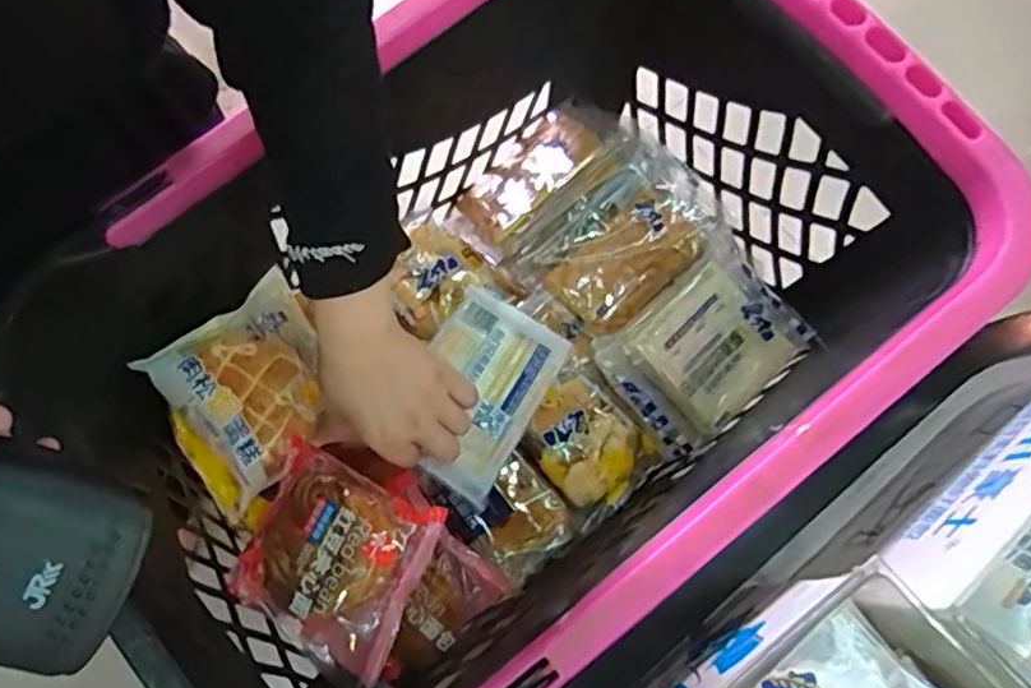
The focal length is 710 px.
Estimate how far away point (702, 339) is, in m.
0.52
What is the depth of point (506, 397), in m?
0.54
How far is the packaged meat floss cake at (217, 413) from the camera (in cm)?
53.1
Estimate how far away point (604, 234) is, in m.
0.59
